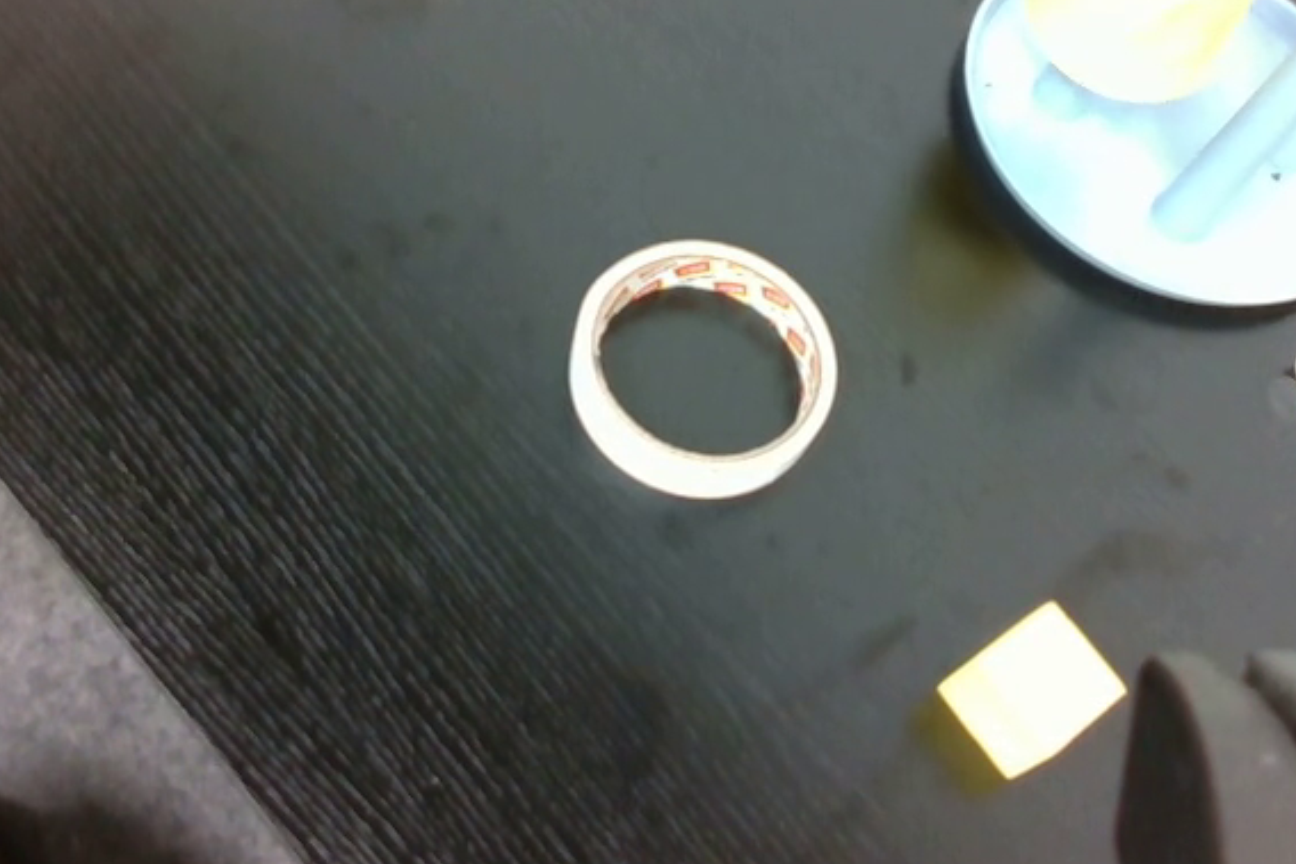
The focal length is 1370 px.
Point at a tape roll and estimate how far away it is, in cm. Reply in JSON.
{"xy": [703, 368], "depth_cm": 49.6}
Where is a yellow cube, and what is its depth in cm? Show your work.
Location: (1030, 689)
Endpoints: (975, 737), (1091, 644)
Size in pixels = √((1091 − 975)² + (737 − 644)²) = 149 px
Actual size ≈ 4.7 cm
Depth = focal length × actual size / size in pixels = 1370 × 4.7 / 149 = 43.2 cm
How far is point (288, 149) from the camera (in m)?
0.50
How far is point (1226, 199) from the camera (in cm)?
55.4
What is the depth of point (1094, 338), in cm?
53.8
